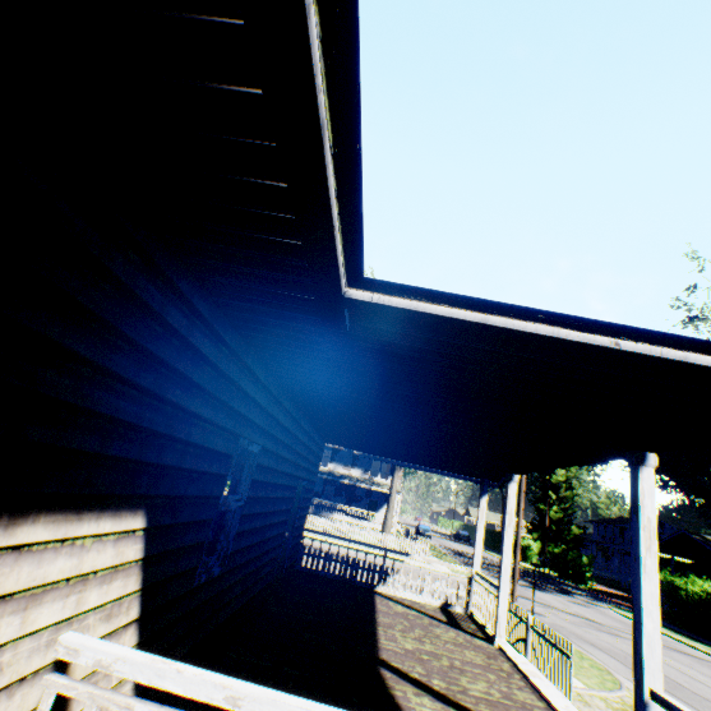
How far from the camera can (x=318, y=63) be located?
122 centimetres

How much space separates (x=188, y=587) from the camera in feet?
14.4

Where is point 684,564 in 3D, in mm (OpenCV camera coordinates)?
(33500, 21108, 42258)

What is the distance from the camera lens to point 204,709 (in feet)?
13.8

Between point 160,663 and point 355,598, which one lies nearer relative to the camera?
point 160,663

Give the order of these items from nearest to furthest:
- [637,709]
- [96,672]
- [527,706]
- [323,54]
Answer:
1. [323,54]
2. [96,672]
3. [637,709]
4. [527,706]

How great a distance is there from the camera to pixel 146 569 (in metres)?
3.41

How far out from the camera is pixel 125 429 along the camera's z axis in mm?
2724

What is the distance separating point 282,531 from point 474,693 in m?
4.42

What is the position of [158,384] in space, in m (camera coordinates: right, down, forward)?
(-1.42, 0.20, 2.99)

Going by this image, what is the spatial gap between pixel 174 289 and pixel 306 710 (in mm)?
2712

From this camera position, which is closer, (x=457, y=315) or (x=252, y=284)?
(x=457, y=315)

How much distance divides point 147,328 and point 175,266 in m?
0.49

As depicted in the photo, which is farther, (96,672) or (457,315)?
(96,672)

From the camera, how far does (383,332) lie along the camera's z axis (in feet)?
11.0

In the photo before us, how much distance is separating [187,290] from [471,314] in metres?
2.08

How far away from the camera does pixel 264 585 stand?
8.20m

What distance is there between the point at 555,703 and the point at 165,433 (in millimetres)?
6966

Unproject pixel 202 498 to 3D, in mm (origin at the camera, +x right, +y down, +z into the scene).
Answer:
(-1546, 1430, 4231)

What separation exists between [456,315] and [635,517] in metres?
4.26

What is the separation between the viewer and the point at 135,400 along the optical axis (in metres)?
2.76

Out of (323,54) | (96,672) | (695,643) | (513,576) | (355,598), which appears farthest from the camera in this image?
(695,643)

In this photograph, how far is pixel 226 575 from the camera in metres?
5.60
